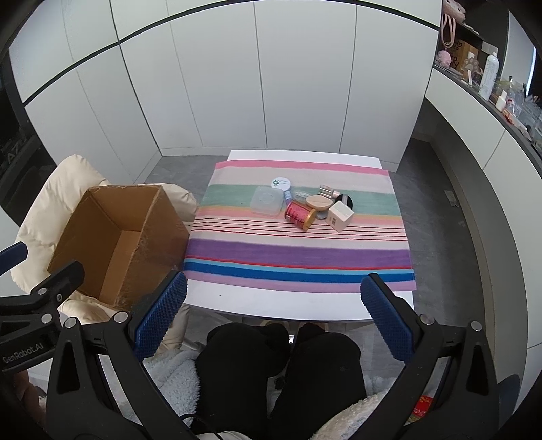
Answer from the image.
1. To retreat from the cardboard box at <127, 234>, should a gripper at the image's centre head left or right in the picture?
right
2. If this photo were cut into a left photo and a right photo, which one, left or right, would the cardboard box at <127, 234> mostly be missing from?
right
